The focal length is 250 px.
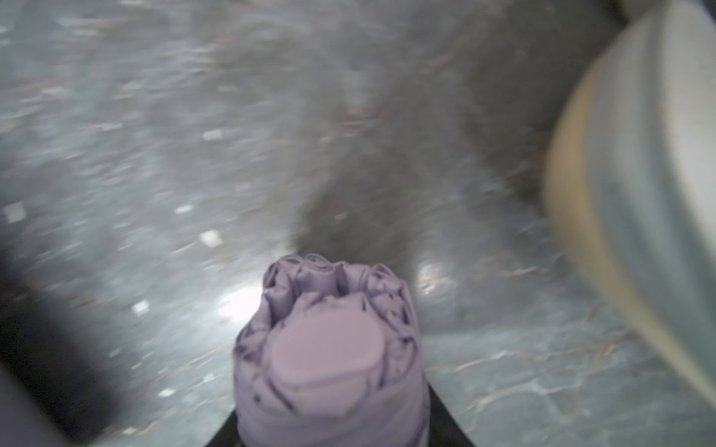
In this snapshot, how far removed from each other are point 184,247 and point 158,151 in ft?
0.120

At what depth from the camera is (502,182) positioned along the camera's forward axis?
8.9 cm

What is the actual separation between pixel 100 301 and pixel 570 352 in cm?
21.2

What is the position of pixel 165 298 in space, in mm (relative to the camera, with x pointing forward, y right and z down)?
(114, -81, 32)

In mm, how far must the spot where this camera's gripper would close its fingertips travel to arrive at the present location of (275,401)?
45

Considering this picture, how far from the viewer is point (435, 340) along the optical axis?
0.360 ft

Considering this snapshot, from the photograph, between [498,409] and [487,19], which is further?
[498,409]

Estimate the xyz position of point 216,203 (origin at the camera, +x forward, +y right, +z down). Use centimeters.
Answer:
(9.9, -5.1, -0.7)

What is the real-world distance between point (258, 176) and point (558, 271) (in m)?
0.121

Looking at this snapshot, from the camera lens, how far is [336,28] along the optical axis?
0.262 feet

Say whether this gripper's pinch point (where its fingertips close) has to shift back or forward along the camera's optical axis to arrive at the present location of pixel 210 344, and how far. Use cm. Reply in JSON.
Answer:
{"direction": "forward", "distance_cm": 2.4}

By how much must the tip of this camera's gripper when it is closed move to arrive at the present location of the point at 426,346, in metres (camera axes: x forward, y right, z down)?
(0.016, 0.036, 0.000)

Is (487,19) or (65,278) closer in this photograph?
(487,19)

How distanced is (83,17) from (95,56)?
0.43 inches

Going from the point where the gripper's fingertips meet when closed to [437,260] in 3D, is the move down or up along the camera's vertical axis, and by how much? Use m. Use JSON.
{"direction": "up", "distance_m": 0.037}

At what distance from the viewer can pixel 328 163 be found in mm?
92

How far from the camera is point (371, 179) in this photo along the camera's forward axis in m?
0.093

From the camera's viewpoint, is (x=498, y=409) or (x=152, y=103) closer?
(x=152, y=103)

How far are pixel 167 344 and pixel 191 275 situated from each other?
0.132ft

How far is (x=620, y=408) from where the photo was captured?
0.370 ft

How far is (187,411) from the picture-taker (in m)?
0.133

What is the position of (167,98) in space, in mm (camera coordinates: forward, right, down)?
(89, -63, -42)

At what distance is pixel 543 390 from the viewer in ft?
0.371

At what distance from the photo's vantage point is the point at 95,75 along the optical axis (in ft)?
0.291

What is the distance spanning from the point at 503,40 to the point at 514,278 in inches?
3.10
